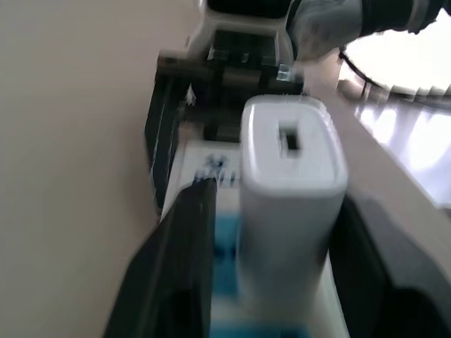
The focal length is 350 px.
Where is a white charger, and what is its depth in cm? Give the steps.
Position in the image: (292, 179)
Endpoints: (240, 208), (339, 212)
Size in the image = √((339 − 240)² + (212 − 208)²) = 99 px
True size ≈ 2.3 cm
Distance = focal length × true size / size in the image = 350 × 2.3 / 99 = 8.1 cm
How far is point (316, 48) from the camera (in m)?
0.277
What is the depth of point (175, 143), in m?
0.162
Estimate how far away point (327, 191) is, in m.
0.077
